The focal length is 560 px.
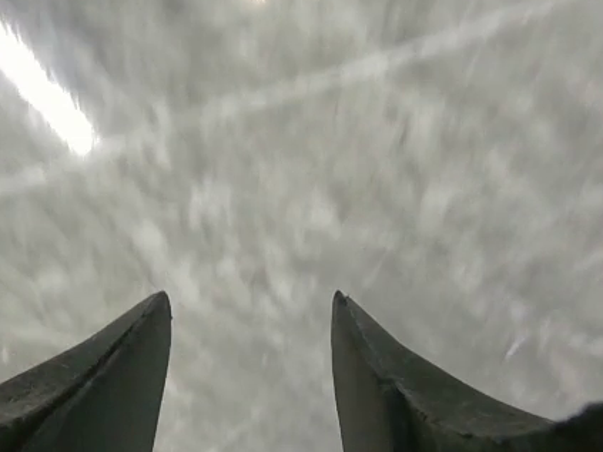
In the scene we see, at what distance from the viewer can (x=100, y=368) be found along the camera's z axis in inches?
3.59

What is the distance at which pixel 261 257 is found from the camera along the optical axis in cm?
27.5

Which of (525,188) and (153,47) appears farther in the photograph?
(525,188)

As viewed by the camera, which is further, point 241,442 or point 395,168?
point 241,442

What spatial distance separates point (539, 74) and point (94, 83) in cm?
20.6

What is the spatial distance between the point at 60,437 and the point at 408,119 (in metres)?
0.23

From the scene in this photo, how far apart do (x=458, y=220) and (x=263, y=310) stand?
10.5 centimetres

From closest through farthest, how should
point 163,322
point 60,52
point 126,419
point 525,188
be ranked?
point 126,419 → point 163,322 → point 60,52 → point 525,188

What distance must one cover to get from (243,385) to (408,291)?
3.83 inches

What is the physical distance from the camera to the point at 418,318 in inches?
11.22

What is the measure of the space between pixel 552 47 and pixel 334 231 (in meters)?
0.13

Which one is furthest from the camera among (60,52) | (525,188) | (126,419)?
(525,188)

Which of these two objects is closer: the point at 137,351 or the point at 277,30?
the point at 137,351

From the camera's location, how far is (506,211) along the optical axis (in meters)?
0.28

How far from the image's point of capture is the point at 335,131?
0.870 ft

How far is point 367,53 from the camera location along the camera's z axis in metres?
0.26

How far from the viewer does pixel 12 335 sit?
277 millimetres

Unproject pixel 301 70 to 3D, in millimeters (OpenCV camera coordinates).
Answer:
(0, -71, 259)

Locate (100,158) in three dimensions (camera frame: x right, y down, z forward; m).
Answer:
(-0.096, -0.032, 0.262)

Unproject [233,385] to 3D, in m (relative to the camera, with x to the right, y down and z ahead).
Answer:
(-0.036, 0.083, 0.287)

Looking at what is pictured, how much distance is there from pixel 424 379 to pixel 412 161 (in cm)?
19.1

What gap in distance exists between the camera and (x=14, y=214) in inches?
10.44

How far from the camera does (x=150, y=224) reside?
0.27m
